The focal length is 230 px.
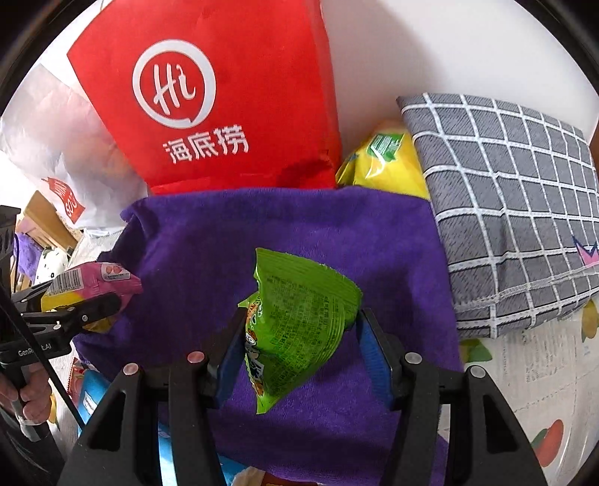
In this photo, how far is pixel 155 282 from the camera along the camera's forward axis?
8.34 inches

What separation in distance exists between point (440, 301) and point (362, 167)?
5.17 inches

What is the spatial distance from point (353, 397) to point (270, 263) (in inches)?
4.32

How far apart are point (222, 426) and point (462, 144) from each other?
31.0cm

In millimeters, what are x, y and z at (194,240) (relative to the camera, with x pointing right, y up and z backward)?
(-120, 15, -231)

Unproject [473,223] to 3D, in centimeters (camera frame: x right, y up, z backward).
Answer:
(12.5, 2.3, -13.6)

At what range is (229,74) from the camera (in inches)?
4.57

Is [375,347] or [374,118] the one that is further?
[374,118]

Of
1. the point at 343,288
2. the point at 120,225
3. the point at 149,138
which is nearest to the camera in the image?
the point at 343,288

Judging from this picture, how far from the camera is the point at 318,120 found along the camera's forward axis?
0.15 meters

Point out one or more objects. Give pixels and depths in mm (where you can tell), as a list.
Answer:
- yellow bag (385,164): 185 mm
- green packet (295,321): 91 mm
- grey checked cushion (505,209)

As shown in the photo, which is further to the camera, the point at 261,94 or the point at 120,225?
the point at 120,225

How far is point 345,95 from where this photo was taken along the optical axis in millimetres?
212

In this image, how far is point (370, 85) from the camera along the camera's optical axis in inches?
7.71

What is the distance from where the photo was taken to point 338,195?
0.624 ft

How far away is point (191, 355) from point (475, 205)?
20.2 centimetres

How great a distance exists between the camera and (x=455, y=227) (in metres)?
0.14

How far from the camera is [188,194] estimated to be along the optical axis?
22.7 centimetres
